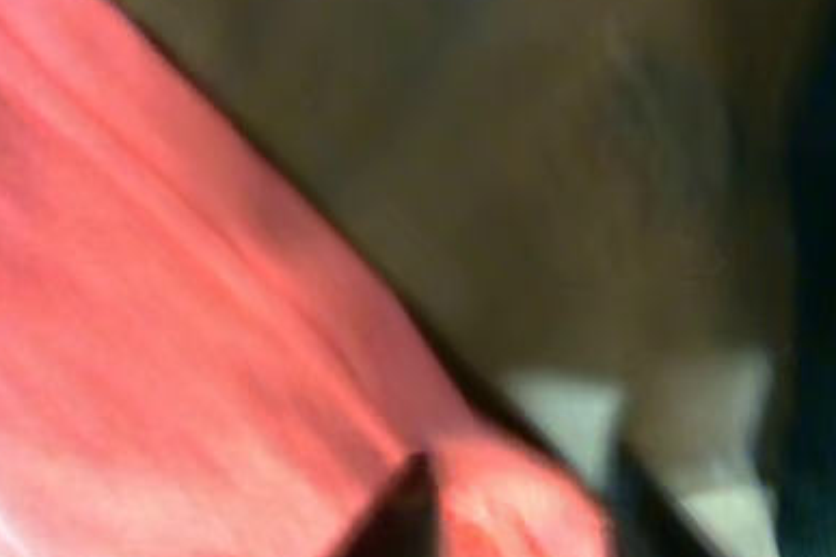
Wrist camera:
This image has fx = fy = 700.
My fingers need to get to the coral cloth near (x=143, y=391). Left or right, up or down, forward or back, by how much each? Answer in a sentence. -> Move 5.7 cm left, 0.7 cm up and 1.5 cm forward.
